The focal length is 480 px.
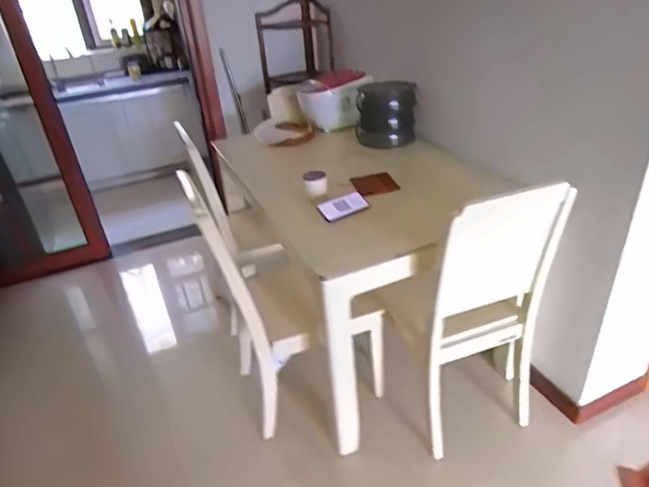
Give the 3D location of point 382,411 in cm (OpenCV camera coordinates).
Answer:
(21.7, 62.5, 176.7)

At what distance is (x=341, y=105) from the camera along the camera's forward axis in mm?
2022

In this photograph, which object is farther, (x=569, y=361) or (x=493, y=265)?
(x=569, y=361)

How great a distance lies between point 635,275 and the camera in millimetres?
1485

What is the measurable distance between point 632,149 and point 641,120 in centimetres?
7.0

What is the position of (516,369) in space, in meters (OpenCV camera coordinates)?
(0.623, 0.410, 1.539)

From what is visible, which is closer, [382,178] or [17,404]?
[382,178]

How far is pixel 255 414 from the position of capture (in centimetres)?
193.4

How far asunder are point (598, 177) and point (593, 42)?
0.362 m

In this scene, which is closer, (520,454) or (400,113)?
(520,454)

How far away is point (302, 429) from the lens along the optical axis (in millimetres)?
1747

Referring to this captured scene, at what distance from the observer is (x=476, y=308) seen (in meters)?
1.376

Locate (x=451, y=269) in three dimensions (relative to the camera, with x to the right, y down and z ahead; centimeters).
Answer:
(31.4, 6.5, 117.9)

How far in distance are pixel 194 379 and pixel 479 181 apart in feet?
4.766

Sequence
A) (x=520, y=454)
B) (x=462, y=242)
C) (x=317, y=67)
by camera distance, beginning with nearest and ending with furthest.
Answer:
(x=462, y=242) → (x=520, y=454) → (x=317, y=67)

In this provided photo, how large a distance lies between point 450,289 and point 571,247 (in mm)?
388

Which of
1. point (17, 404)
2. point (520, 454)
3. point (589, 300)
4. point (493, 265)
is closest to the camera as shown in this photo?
point (493, 265)

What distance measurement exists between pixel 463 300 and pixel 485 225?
27.1 centimetres

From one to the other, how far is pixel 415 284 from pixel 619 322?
0.696 meters

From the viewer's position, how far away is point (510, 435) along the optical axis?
5.267 ft

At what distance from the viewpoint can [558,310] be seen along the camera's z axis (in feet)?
4.725

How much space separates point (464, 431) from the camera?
1.670 m

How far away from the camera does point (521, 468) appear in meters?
1.580
